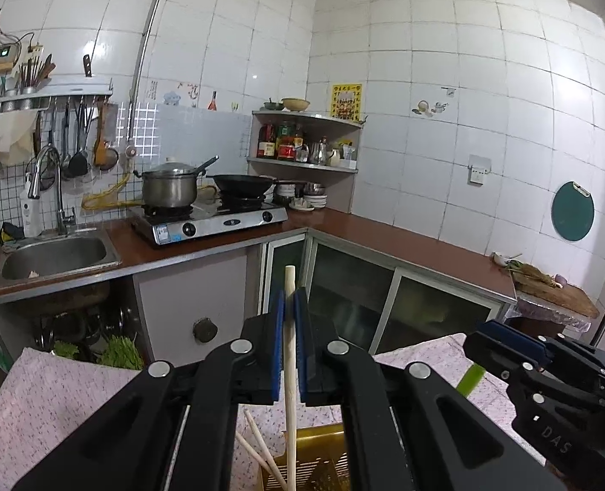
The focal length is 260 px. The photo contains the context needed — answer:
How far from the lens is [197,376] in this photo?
0.211 ft

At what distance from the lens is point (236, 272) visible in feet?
3.934

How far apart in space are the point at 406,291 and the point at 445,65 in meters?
1.426

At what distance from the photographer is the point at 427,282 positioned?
1.051 meters

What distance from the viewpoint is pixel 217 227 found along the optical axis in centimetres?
103.8

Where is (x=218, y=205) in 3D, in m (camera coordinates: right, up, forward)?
(-0.414, 0.196, 1.243)

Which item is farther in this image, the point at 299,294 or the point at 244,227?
the point at 244,227

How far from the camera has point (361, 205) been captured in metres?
1.822

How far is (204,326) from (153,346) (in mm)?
278

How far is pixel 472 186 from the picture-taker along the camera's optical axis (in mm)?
1320

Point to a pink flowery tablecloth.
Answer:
(54, 395)

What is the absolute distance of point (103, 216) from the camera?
3.348 feet

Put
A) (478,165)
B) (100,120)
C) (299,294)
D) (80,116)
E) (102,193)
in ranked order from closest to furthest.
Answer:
(299,294)
(80,116)
(100,120)
(102,193)
(478,165)

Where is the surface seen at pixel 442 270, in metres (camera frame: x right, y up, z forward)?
(0.615, -0.116, 1.041)

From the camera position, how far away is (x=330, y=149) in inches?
65.83

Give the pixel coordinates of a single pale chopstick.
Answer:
(289, 369)

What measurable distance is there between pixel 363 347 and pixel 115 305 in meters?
1.305

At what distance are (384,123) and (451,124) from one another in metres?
0.463

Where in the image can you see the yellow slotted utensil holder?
(322,472)

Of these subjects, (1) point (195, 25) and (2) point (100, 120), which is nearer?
(2) point (100, 120)
